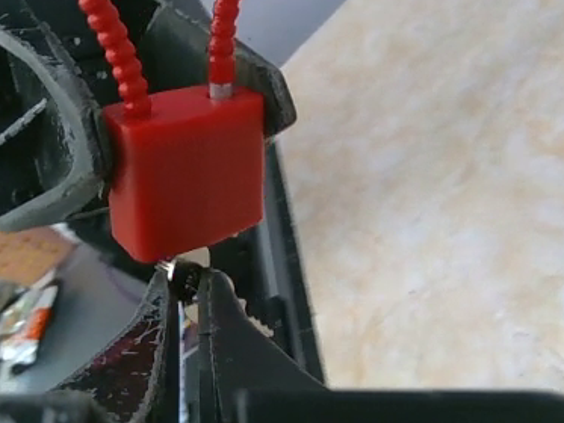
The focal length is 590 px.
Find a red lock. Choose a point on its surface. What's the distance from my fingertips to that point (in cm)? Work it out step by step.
Where the fingertips would meet: at (199, 280), depth ≈ 14.9 cm
Red lock: at (189, 160), depth ≈ 11.8 cm
Ahead = object depth - fingertip depth = 11.8 - 14.9 = -3.1 cm
Right of the fingertips ≈ -0.1 cm
Down from the fingertips ≈ -2.8 cm
Straight-line distance = sqrt(ahead^2 + right^2 + down^2) = sqrt((-3.1)^2 + (-0.1)^2 + (-2.8)^2) = 4.2 cm
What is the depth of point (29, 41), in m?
0.140
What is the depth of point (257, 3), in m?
0.689
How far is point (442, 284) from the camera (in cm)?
35.7
